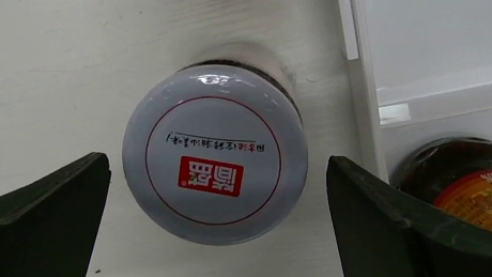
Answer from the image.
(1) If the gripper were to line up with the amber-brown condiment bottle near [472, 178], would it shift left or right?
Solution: From what I can see, right.
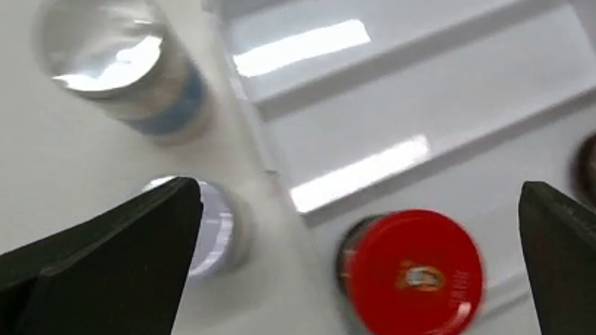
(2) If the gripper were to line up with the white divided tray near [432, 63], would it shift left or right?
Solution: From what I can see, right.
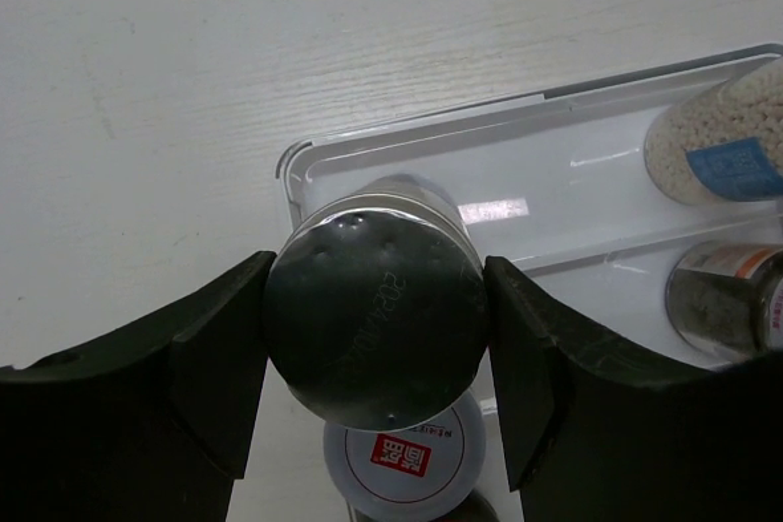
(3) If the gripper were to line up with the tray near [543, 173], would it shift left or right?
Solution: From what I can see, right.
